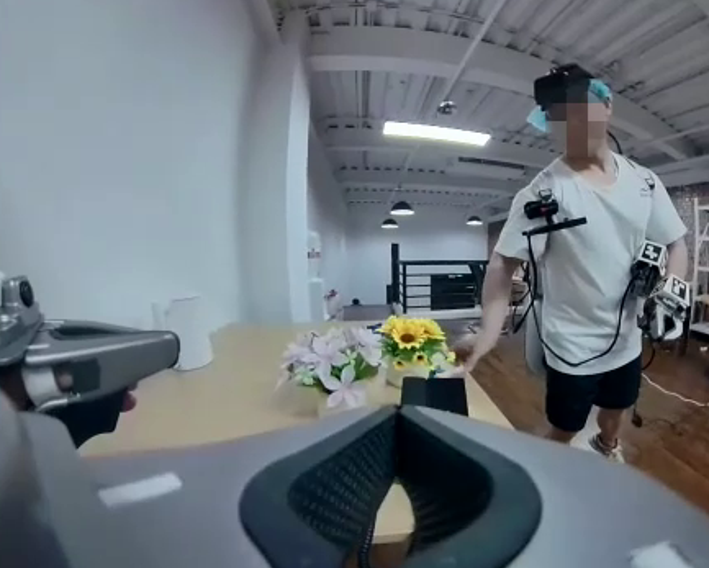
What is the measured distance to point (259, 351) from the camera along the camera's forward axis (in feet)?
2.849

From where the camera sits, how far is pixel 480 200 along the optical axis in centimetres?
477.2

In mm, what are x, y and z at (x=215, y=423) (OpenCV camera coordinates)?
(-295, 282, 454)

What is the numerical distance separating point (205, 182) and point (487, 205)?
524.4 cm

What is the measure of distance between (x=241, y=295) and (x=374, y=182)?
4.260 m

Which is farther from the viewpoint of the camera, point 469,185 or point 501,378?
point 469,185

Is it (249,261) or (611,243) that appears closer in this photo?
(611,243)

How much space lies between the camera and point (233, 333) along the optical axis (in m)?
1.082

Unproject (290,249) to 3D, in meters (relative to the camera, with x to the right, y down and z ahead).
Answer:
(-0.397, -0.211, 1.531)

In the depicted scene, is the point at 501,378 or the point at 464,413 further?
the point at 501,378

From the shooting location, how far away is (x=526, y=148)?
3106 mm

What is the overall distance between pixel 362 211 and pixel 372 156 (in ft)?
4.141

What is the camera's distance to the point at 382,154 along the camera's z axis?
4197 mm

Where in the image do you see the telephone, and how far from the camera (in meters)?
(431, 393), 0.397 meters

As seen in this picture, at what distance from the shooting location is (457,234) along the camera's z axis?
198.40 inches

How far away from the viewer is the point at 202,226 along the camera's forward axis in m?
1.034

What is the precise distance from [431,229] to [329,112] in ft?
10.694

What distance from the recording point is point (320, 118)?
299.3 cm
